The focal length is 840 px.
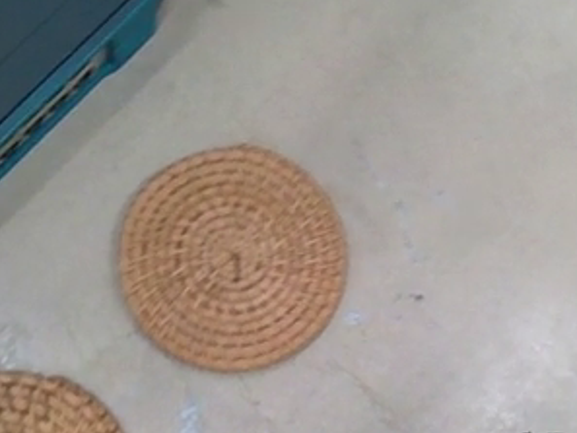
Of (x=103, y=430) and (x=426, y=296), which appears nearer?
(x=103, y=430)

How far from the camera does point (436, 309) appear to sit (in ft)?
1.243

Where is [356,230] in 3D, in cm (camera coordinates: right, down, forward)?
(3.1, 0.7, 38.0)

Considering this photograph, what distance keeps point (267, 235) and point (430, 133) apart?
0.093m

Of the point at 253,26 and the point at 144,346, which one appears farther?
the point at 253,26

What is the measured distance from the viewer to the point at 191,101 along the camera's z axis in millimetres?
381

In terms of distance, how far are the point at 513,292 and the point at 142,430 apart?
7.10 inches

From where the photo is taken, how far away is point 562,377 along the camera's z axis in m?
0.382

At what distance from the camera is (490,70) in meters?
0.405

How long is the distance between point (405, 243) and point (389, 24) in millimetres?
104

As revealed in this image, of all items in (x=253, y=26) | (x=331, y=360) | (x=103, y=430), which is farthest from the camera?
(x=253, y=26)

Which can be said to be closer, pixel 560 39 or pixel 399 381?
pixel 399 381

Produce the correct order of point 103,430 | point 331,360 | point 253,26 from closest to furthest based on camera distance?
point 103,430, point 331,360, point 253,26

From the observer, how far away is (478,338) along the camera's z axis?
14.93 inches

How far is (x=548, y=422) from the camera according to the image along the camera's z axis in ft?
1.237

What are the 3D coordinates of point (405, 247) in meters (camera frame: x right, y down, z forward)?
(0.054, 0.015, 0.382)

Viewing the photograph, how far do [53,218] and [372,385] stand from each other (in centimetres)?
15.6

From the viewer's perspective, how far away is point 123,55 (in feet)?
1.206

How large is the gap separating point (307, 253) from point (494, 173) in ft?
0.326

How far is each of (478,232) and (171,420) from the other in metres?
0.164

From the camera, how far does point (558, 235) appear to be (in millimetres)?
395

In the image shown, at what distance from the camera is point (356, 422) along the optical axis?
1.192ft

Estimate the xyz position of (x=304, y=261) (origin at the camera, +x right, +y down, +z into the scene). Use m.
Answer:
(0.007, 0.020, 0.370)
